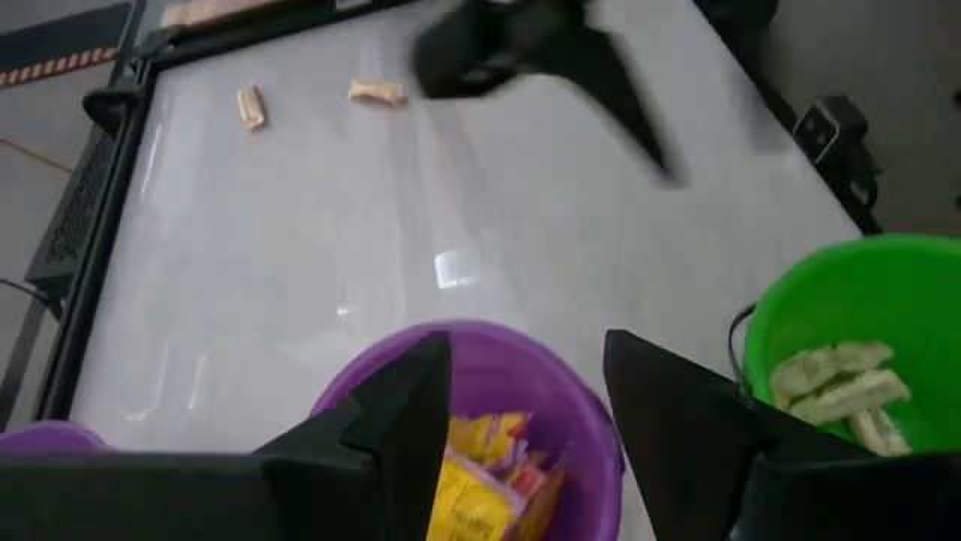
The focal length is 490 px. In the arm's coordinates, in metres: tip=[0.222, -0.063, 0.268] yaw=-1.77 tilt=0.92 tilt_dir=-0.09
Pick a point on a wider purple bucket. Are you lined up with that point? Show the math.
Wider purple bucket: pixel (512, 376)
Where the gripper would land if lowered vertically: (551, 496)
Error right in the image ≈ -0.018 m
Error up in the image ≈ 0.062 m
Image right, in the arm's axes = (cos(yaw), sin(yaw)) = (cos(-1.77), sin(-1.77)) = (-0.198, -0.980)
Image up, in the arm's axes = (-sin(yaw), cos(yaw)) = (0.980, -0.198)
Move = error right · image right + error up · image up = -0.018 · (-0.198, -0.980) + 0.062 · (0.980, -0.198) = (0.064, 0.005) m
New position = tip + move = (0.222, -0.063) + (0.064, 0.005) = (0.286, -0.058) m
Length of the move = √(0.064² + 0.005²) = 0.064 m
Lined up (within 0.02 m)? 0.064 ≥ 0.02, so no
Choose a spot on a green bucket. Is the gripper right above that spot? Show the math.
Green bucket: pixel (873, 290)
Where the gripper would land if lowered vertically: (551, 496)
Error right in the image ≈ 0.186 m
Error up in the image ≈ 0.094 m
Image right, in the arm's axes = (cos(yaw), sin(yaw)) = (cos(-1.77), sin(-1.77)) = (-0.198, -0.980)
Image up, in the arm's axes = (-sin(yaw), cos(yaw)) = (0.980, -0.198)
Move = error right · image right + error up · image up = 0.186 · (-0.198, -0.980) + 0.094 · (0.980, -0.198) = (0.055, -0.201) m
New position = tip + move = (0.222, -0.063) + (0.055, -0.201) = (0.277, -0.264) m
Length of the move = √(0.055² + (-0.201)²) = 0.208 m
Lined up (within 0.02 m)? 0.208 ≥ 0.02, so no
